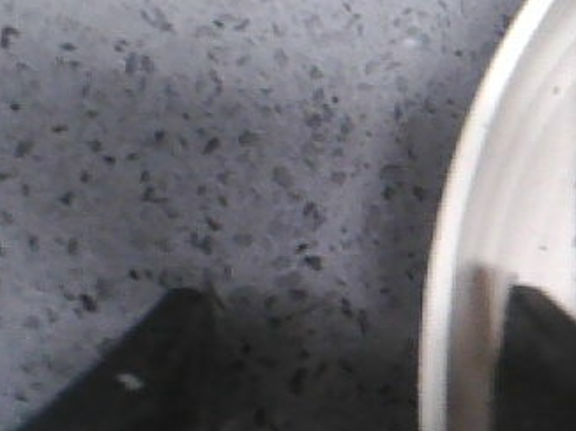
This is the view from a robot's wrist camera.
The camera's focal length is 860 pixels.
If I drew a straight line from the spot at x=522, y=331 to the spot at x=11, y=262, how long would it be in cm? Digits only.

7.0

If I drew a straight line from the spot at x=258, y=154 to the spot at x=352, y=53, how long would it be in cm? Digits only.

2.4

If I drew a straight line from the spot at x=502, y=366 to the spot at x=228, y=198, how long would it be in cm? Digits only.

4.7

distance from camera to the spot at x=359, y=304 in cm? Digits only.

13.6

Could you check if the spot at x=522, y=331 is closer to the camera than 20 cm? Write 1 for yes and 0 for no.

1

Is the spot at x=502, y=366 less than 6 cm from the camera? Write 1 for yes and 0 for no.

0

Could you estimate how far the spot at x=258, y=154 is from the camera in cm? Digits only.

13.5

